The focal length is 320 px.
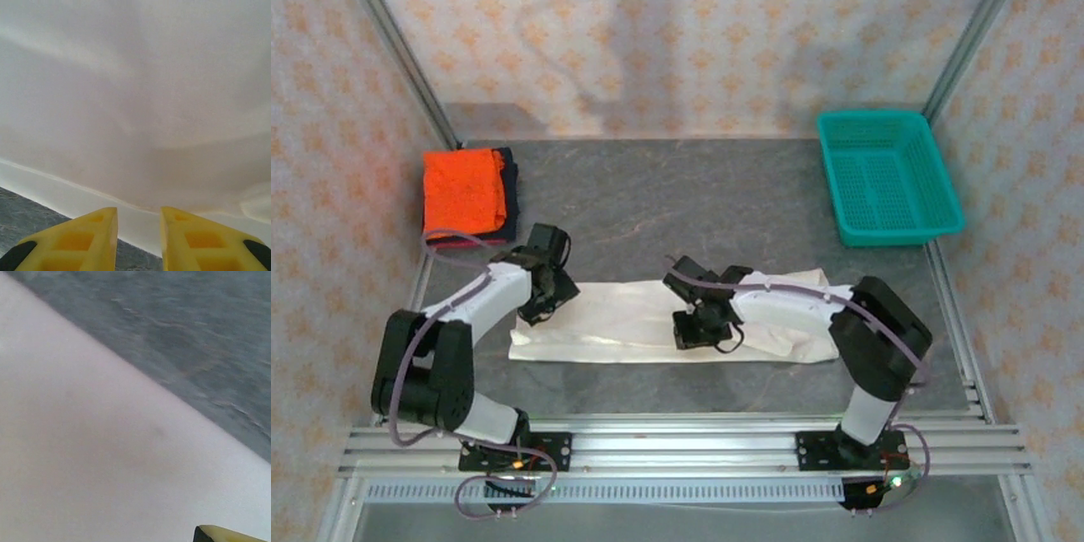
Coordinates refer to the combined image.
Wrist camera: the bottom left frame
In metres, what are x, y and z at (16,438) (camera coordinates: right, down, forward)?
(-0.044, 0.012, 0.112)

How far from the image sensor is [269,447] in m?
0.135

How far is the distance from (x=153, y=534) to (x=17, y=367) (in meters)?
0.084

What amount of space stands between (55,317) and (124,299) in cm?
2.6

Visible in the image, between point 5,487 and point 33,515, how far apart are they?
1.6cm

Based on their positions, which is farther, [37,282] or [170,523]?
[170,523]

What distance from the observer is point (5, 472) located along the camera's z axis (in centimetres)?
11.2

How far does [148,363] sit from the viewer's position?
0.395 ft

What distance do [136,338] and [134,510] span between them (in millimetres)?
67

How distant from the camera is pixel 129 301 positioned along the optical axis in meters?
0.117

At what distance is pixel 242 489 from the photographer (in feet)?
0.440

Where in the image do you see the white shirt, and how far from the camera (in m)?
(76, 474), 0.119 m

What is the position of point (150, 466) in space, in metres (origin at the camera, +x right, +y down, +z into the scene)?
(0.005, 0.024, 0.125)

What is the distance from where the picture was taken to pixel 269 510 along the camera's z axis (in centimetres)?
13.8

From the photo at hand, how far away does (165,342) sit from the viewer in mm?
121

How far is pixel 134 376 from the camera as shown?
0.120 meters
